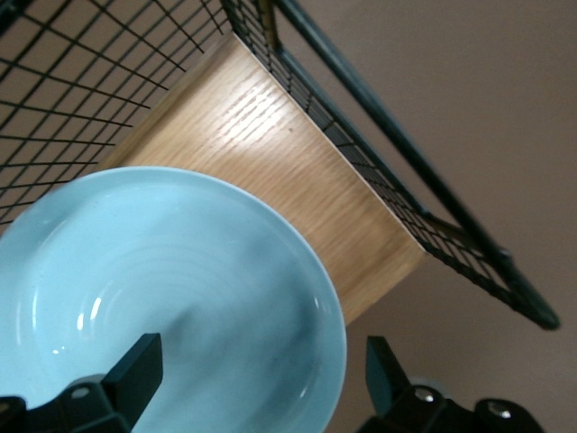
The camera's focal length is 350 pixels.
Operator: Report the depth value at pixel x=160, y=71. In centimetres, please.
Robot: Approx. 16.1 cm
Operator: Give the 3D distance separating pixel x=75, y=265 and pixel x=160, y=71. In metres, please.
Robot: Approx. 0.104 m
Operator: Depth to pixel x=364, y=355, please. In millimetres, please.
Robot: Approx. 369 mm
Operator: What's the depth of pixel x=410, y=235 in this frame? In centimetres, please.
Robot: Approx. 18.2 cm
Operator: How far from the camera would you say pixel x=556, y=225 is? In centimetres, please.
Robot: Approx. 34.3 cm
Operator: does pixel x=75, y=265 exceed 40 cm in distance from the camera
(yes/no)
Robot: No
